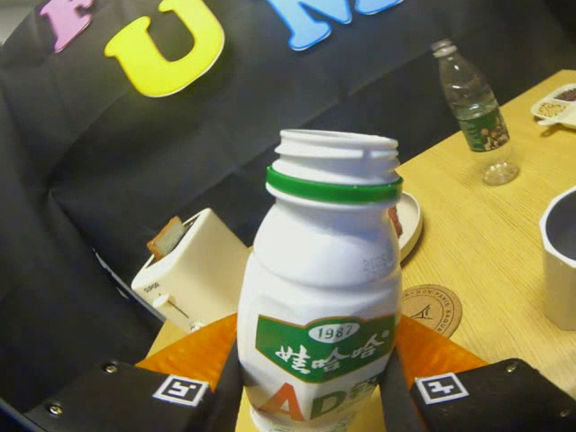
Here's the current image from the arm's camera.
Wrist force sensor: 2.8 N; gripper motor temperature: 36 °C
In this picture, how far from the camera is the surface at (323, 324)? Measure in inches. Don't use digits. three inches
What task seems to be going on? The gripper seems to be picking up or moving a white bottle at a table.
Is the tabletop located at (498, 289) farther from the camera than the round coaster located at (434, 308), or is it the other way around? the round coaster
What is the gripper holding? A white plastic bottle with a green ring
how far the cream toaster located at (187, 271) from the tabletop located at (498, 289)
Measure in inches. Don't use digits. fifteen inches
Please report the distance between the lens and the cream toaster located at (187, 271). Measure in inches. Don't use digits. fifteen inches
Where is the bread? The bread is in the slot of the toaster.
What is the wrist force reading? 2.8 N
